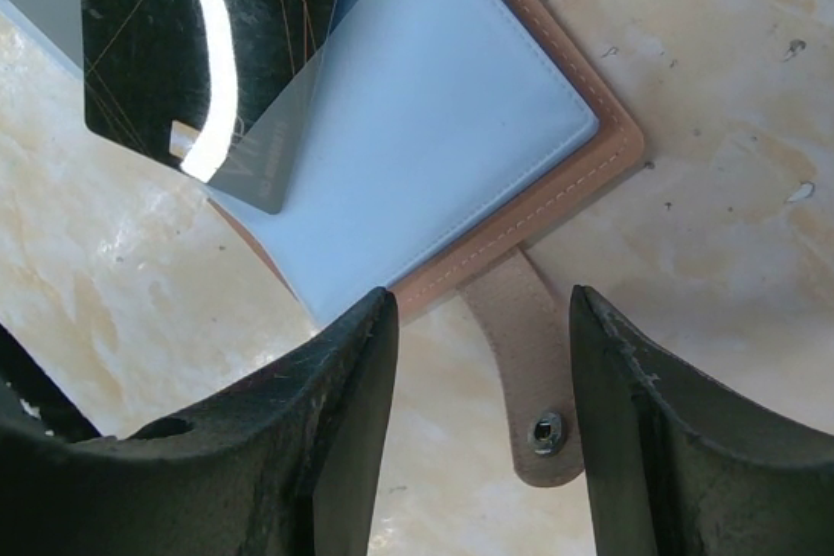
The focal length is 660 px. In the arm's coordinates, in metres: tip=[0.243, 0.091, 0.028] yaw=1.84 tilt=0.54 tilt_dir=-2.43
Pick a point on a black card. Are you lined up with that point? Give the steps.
Black card: at (206, 32)
Spot straight below the gripper: (498, 272)
Gap right in the image ≈ -0.060 m
Gap up in the image ≈ 0.056 m
Image right, in the arm's axes = (cos(yaw), sin(yaw)) = (cos(1.84), sin(1.84)) = (-0.266, 0.964)
Image up, in the arm's axes = (-sin(yaw), cos(yaw)) = (-0.964, -0.266)
Move = gap right × image right + gap up × image up = -0.060 × (-0.266, 0.964) + 0.056 × (-0.964, -0.266) = (-0.038, -0.073) m
New position = tip + move = (0.243, 0.091) + (-0.038, -0.073) = (0.205, 0.018) m
Distance to move = √((-0.038)² + (-0.073)²) = 0.082 m
Lined up (within 0.02 m)? 0.082 ≥ 0.02, so no
